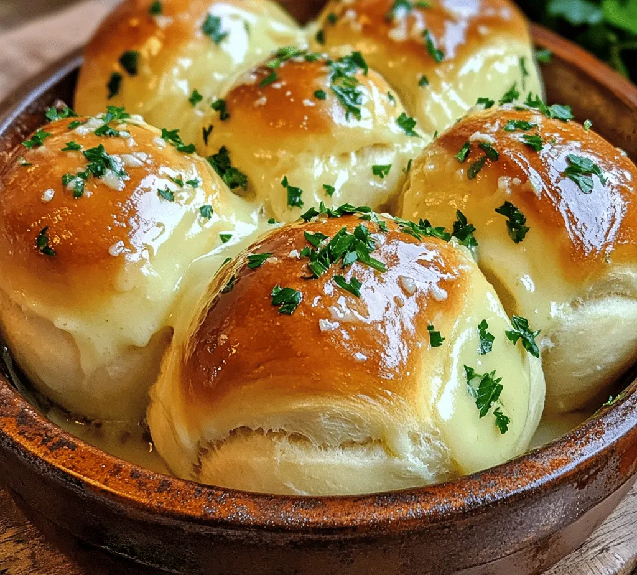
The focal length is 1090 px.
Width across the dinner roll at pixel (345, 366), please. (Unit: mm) 72 mm.
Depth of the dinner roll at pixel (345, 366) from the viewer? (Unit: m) 0.198 m.
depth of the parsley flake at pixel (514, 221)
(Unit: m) 0.222 m.
